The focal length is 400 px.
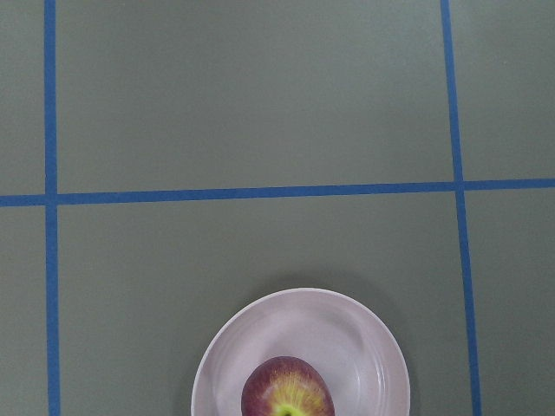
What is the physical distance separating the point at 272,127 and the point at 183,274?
168mm

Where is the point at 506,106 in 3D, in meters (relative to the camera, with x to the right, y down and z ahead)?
(0.252, -0.114, 0.442)

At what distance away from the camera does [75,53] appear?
38.3 cm

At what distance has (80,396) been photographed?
362 millimetres

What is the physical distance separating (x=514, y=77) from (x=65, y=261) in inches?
19.85

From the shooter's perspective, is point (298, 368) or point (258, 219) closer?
point (298, 368)

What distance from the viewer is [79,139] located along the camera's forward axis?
1.241 ft

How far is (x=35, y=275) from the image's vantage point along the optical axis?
0.365 meters

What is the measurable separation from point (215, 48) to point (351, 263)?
0.255 m

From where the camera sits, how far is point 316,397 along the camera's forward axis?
0.318m

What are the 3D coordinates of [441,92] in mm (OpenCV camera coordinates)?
(177, -127, 433)

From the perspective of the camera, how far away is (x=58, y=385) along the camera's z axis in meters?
0.361

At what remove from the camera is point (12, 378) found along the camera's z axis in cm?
35.6

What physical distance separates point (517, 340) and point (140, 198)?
413 millimetres

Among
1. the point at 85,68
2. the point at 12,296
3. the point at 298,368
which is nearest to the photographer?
the point at 298,368

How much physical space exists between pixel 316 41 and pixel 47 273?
1.133 ft

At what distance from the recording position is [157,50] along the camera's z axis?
0.394 meters

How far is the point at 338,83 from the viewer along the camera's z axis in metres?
0.417

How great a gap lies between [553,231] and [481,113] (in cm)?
15.2

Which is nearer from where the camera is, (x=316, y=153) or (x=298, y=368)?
(x=298, y=368)

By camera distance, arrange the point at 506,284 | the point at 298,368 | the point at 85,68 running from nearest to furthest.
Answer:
the point at 298,368 → the point at 85,68 → the point at 506,284

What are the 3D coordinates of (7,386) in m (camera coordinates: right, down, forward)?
(-0.240, 0.157, 0.355)
